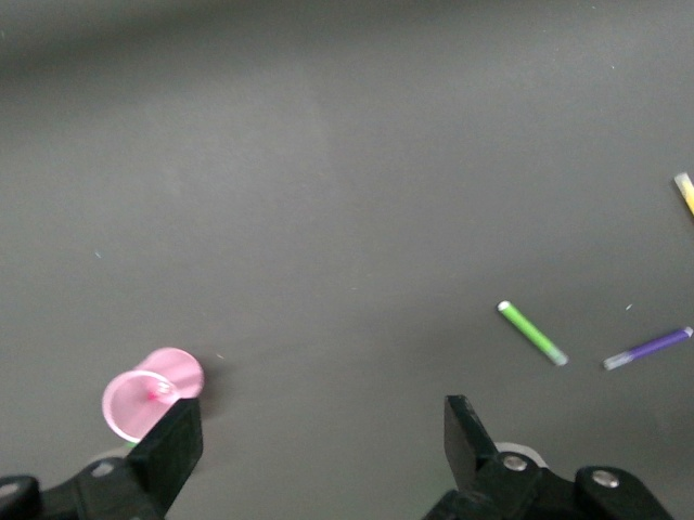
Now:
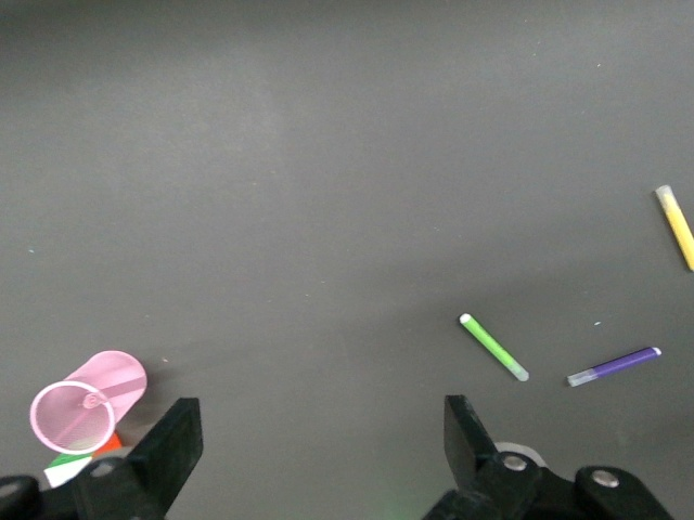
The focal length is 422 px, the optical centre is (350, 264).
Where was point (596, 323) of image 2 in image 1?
[628, 306]
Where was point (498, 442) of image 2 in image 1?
[541, 428]
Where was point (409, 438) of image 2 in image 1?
hidden
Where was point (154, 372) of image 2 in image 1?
[210, 368]
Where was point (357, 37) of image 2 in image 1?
[394, 50]
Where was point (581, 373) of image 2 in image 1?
[617, 356]
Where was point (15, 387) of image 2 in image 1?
[78, 387]
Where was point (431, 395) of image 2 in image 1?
[474, 383]
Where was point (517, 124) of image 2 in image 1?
[542, 122]
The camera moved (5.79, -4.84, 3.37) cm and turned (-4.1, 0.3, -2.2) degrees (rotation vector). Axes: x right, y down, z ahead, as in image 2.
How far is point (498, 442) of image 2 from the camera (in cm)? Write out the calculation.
In image 1: (541, 428)
Lens distortion: small
With the camera's turn undone = (541, 428) rotated by (4.1, -0.3, 2.2) degrees = (528, 401)
Parallax in y = 401 - 442 = -41 px
Pixels from centre = 401 - 264 = 137 px
Depth = (focal length * move down - pixels from centre * move ahead) / parallax = (422 * (-4.84) - 137 * 3.37) / (-41) = (-2042.48 - 461.69) / (-41) = -2504.17 / (-41) = 61.1 cm
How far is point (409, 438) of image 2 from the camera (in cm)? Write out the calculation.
In image 1: hidden, so can't triangulate
Estimated depth ~ 60.0 cm
